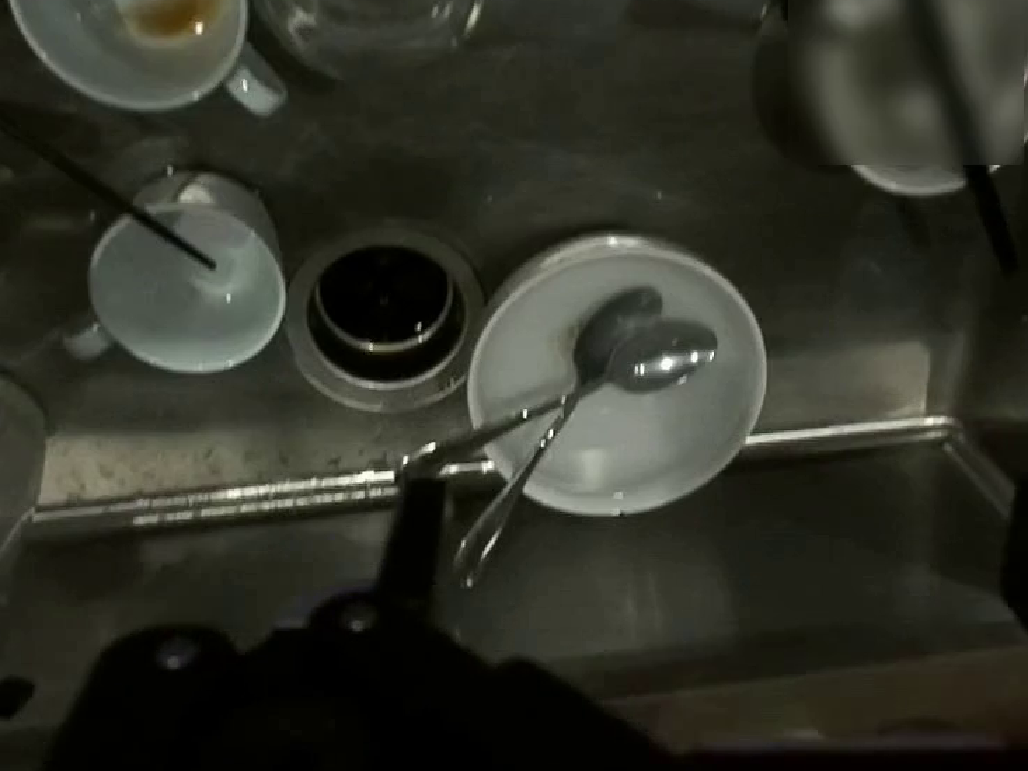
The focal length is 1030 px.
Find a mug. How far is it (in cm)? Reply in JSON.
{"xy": [128, 0], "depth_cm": 48.3}
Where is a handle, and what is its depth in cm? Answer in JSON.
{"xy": [253, 84], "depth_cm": 50.1}
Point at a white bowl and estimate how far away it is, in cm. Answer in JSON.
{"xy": [645, 446], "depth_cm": 61.7}
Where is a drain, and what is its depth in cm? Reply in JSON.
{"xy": [384, 292], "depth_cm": 60.4}
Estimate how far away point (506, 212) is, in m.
0.57
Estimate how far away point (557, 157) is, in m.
0.55
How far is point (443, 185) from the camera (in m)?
0.55
